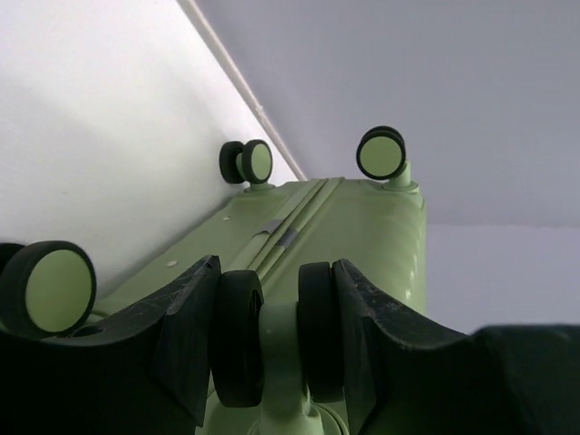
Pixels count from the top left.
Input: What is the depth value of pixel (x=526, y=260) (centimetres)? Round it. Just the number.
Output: 87
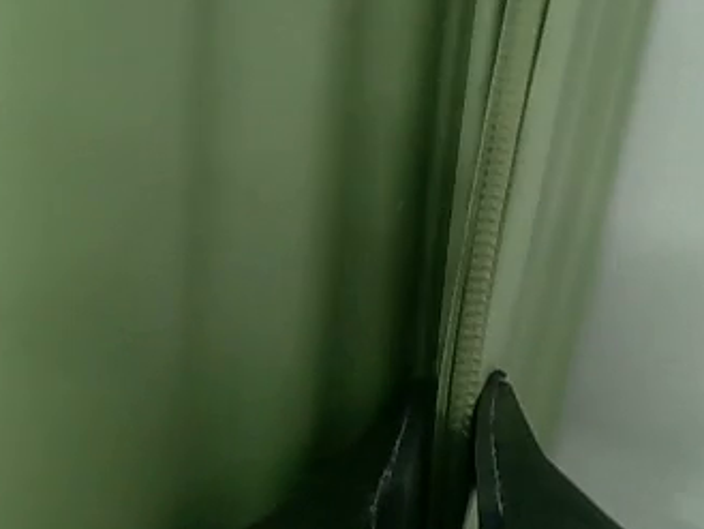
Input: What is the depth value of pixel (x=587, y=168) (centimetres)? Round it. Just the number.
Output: 23
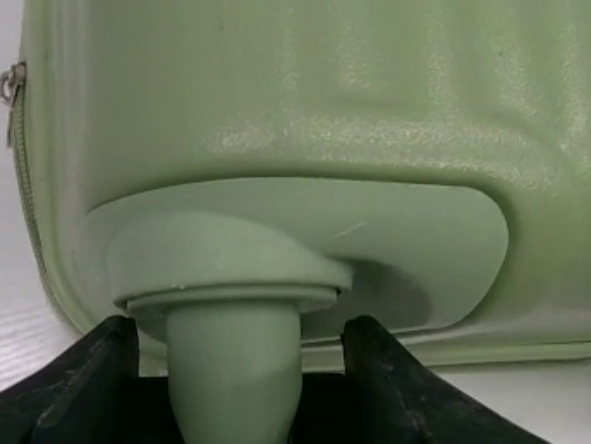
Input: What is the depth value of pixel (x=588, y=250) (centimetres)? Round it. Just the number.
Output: 14
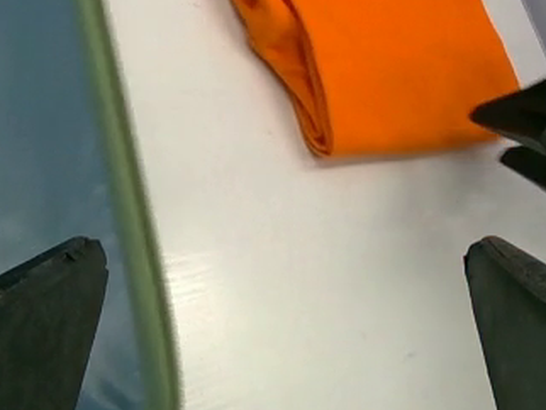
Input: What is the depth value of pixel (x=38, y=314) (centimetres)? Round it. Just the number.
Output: 12
